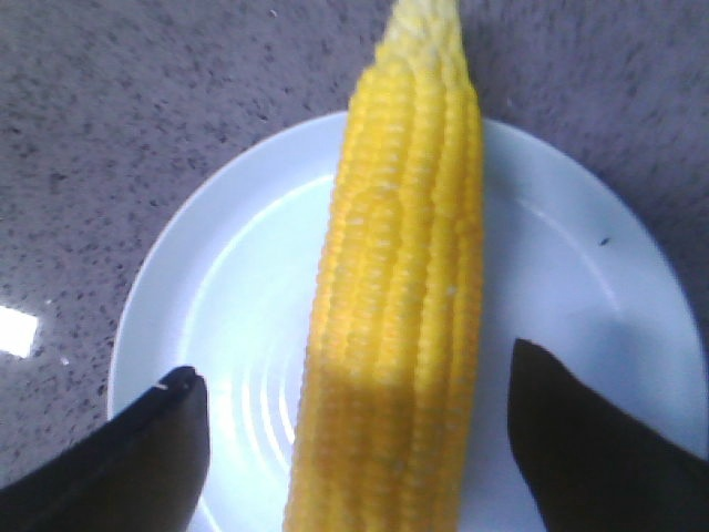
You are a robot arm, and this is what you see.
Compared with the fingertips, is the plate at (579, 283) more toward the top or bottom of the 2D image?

The plate at (579, 283) is nearer the top of the 2D image than the fingertips.

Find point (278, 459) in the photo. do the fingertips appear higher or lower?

The fingertips are higher in the photo.

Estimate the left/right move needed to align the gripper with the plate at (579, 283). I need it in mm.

For the plate at (579, 283): 68 mm to the right.

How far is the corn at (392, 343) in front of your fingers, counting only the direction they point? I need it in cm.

Close to 1.9 cm.

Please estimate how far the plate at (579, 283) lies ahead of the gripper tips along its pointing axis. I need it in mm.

Roughly 60 mm ahead of the tips.

